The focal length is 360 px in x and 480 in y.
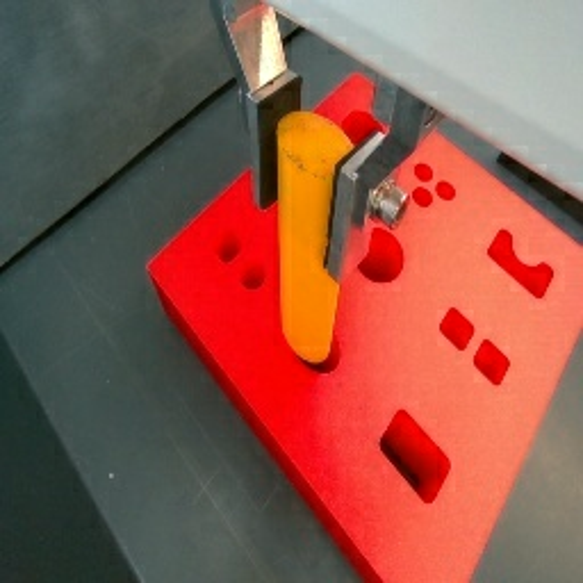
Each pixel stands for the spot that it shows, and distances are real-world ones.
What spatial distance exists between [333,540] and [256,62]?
207 mm

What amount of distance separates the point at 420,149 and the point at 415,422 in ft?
0.553

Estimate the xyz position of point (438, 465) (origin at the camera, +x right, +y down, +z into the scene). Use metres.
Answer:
(0.089, 0.075, 0.206)

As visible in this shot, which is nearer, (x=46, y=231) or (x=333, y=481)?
(x=333, y=481)

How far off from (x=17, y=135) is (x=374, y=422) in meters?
0.315

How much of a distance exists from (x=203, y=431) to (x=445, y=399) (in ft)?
0.515

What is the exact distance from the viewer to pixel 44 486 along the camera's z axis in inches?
7.82

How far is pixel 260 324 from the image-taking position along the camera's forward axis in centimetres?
22.4

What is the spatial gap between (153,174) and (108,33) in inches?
3.78

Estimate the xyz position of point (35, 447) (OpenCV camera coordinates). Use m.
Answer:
(-0.151, 0.070, 0.213)

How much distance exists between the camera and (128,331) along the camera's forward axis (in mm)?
273

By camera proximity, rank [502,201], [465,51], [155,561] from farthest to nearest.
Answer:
[502,201], [155,561], [465,51]

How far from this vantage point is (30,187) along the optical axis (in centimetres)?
29.1

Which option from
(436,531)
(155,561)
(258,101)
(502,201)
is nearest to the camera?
(258,101)

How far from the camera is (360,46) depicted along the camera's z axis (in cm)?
7.6

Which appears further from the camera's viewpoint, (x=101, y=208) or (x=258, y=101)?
(x=101, y=208)

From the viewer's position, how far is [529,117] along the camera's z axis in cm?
6.1

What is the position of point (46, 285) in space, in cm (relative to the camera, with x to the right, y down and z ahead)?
(-19.2, -0.5, 28.6)

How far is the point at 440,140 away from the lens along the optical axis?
291 mm

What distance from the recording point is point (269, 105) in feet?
0.428

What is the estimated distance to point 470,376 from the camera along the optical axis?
214mm

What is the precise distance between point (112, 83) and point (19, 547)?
27.6 cm

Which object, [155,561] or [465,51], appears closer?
[465,51]
